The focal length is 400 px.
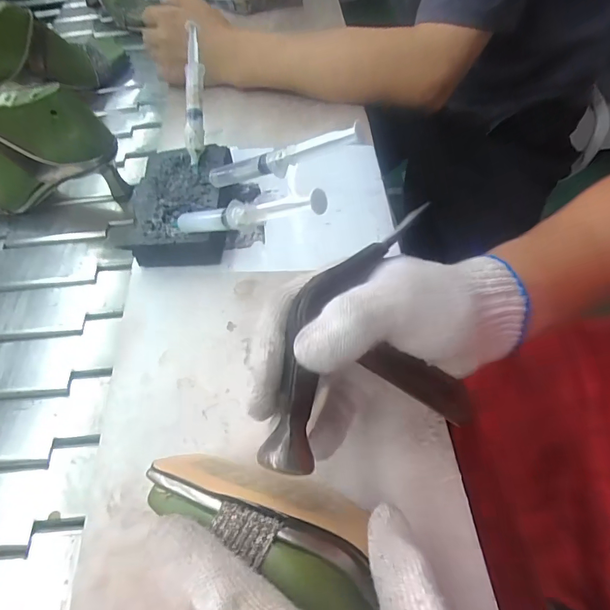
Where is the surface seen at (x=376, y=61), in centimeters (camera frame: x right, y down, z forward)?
(8.2, -27.9, 46.1)

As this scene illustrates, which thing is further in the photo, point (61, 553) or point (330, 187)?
point (330, 187)

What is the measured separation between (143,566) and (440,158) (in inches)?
26.50

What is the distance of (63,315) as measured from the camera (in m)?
0.42

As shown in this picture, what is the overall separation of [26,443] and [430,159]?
2.181 feet

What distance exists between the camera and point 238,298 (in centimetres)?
35.3

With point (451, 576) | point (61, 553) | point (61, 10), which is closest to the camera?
point (451, 576)

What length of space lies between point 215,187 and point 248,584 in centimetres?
31.2

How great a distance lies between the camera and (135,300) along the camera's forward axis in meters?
0.36

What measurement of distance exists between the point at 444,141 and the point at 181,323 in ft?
1.79

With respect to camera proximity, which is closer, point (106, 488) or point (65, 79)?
point (106, 488)

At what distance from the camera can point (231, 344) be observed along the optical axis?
33.0 cm

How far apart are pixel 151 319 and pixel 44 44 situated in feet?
1.75

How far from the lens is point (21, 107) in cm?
40.6

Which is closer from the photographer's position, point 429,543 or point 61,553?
point 429,543

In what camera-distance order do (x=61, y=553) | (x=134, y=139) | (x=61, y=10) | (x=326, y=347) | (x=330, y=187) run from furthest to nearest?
(x=61, y=10) > (x=134, y=139) > (x=330, y=187) > (x=61, y=553) > (x=326, y=347)

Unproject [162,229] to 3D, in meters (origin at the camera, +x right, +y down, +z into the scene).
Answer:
(-0.127, -0.068, 0.359)

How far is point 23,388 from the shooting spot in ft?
1.26

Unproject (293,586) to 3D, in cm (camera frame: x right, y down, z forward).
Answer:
(-0.5, 12.6, 18.1)

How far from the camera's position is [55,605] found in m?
0.29

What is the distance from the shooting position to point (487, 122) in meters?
0.66

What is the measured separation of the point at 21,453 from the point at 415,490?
331 mm

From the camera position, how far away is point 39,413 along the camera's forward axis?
14.49 inches
